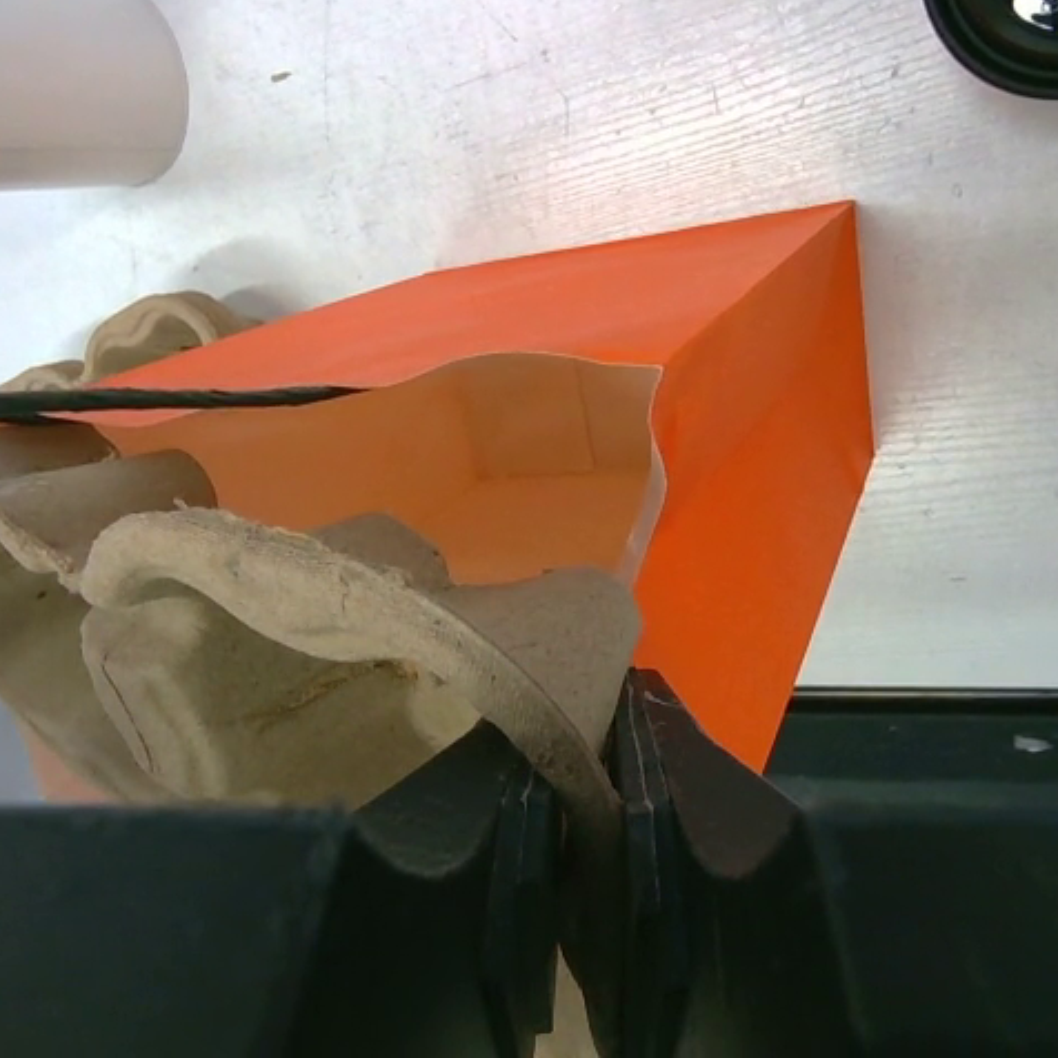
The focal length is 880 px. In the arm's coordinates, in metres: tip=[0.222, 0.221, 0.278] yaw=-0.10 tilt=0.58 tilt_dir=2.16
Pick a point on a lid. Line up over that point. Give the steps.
Lid: at (1039, 45)
Where the gripper would land: (826, 323)
Error right in the picture ≈ 0.059 m
Error up in the picture ≈ 0.098 m
Picture right, in the arm's axes = (cos(yaw), sin(yaw)) = (cos(-0.10), sin(-0.10)) = (0.995, -0.100)
Picture up, in the arm's axes = (-sin(yaw), cos(yaw)) = (0.100, 0.995)
Move = error right × picture right + error up × picture up = 0.059 × (0.995, -0.100) + 0.098 × (0.100, 0.995) = (0.069, 0.092) m
Goal = tip + move = (0.222, 0.221) + (0.069, 0.092) = (0.291, 0.313) m
Length of the move = √(0.069² + 0.092²) = 0.115 m
Lined up before moving (within 0.02 m)? 0.115 ≥ 0.02, so no
